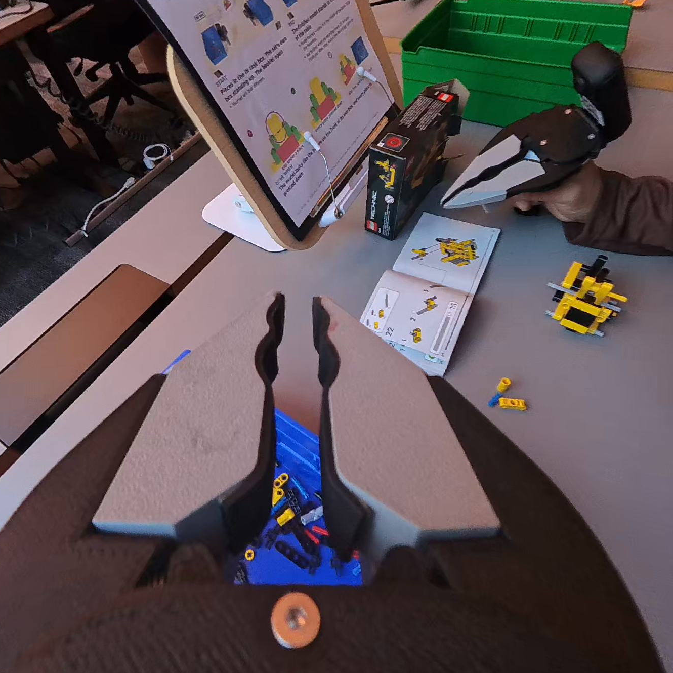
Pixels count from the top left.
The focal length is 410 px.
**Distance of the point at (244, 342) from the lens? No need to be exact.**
10 centimetres

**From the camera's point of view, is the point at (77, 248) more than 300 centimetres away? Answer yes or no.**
no

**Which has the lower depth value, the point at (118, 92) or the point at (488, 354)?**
the point at (488, 354)

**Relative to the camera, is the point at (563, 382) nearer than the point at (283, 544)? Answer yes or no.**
no

